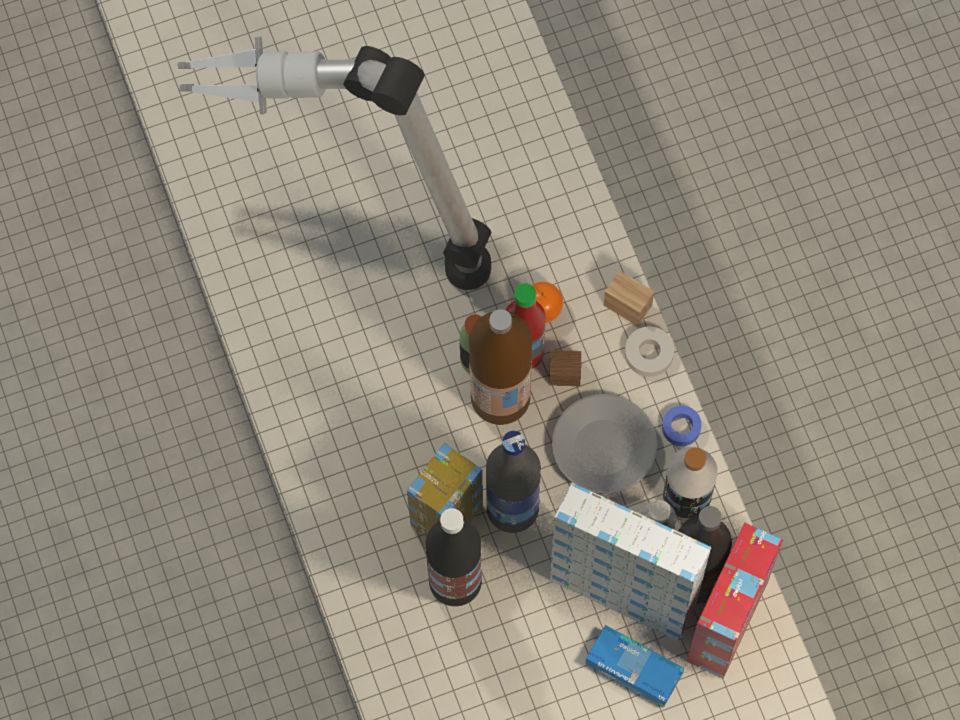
the spot at (585, 466) distance to camera (m): 3.87
the box located at (627, 561) → the spot at (896, 670) length (m): 1.03
depth reading for the bottle located at (500, 367) (m): 3.67
sensor-to-box located at (627, 561) distance (m): 3.54
the plate located at (604, 443) observed depth (m): 3.88
